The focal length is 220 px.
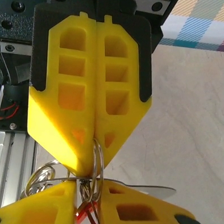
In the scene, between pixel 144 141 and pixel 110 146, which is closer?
pixel 110 146

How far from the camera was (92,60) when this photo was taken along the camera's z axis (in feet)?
0.292

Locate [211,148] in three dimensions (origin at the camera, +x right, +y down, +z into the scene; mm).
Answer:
(224, 82, 542)

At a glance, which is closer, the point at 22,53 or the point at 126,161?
the point at 22,53

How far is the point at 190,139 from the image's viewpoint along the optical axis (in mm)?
543

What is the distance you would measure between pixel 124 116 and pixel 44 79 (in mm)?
34

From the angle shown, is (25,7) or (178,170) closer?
(25,7)

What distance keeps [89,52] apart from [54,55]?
0.046 feet

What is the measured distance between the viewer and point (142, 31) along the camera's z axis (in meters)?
0.101

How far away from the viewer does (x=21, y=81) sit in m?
0.386

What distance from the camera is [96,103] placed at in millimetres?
87

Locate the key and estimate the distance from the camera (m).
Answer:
(85,190), 0.086 m

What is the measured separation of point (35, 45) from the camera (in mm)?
82

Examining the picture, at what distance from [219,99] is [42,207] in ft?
2.179

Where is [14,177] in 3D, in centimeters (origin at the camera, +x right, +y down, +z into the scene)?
(-17.7, 11.9, 38.6)

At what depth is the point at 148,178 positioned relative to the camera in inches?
17.99

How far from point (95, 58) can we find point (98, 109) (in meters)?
0.021

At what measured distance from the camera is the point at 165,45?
821 millimetres
